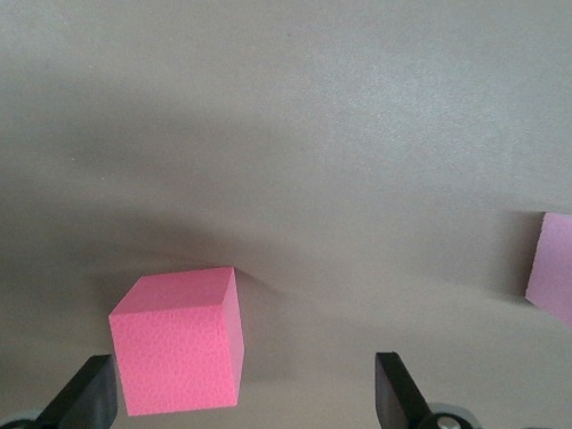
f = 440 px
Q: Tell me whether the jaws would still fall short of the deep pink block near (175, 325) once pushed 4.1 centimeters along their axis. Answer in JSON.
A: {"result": true}
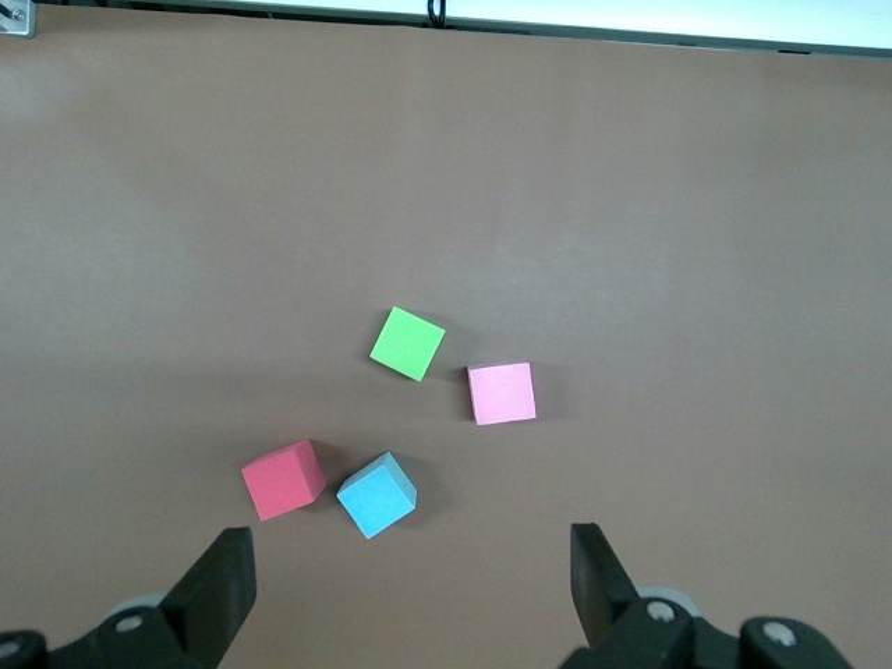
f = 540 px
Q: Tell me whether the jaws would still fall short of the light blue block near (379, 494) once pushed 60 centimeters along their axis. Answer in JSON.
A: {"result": false}
